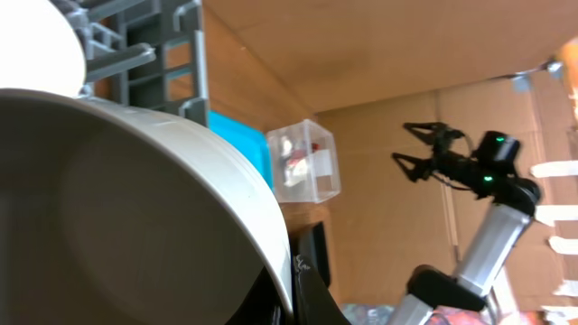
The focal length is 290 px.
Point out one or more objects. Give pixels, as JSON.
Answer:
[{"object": "bowl", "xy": [135, 208]}]

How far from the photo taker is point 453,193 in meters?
1.076

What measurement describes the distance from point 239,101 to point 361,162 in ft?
2.451

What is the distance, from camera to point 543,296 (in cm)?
98.5

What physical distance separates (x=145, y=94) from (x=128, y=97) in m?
0.021

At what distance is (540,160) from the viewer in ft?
3.304

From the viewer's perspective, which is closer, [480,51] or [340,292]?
[480,51]

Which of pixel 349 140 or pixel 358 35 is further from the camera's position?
pixel 349 140

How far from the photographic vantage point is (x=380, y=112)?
1.176 meters

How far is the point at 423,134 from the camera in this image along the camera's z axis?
61.8 cm

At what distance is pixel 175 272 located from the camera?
130 millimetres

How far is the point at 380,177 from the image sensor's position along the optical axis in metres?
1.165

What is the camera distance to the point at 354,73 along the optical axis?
857 mm

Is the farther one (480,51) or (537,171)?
(537,171)

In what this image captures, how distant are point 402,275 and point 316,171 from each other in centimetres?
56.6

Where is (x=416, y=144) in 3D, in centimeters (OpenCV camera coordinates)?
(49.0, -7.2, 112.9)

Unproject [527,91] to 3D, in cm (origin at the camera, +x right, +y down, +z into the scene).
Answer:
(84.5, -25.5, 103.0)

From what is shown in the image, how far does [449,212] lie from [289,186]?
0.745 m
